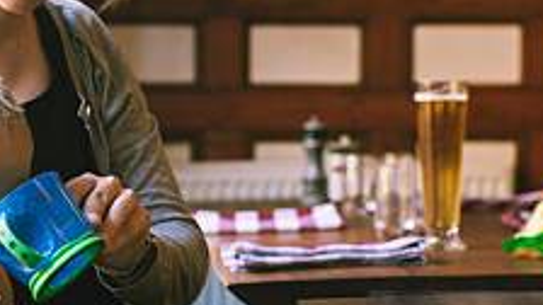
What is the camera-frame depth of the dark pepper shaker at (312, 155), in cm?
310.4
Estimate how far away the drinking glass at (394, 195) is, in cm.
245.5
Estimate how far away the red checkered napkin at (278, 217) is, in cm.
240.0
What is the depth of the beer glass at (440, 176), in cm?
208.6
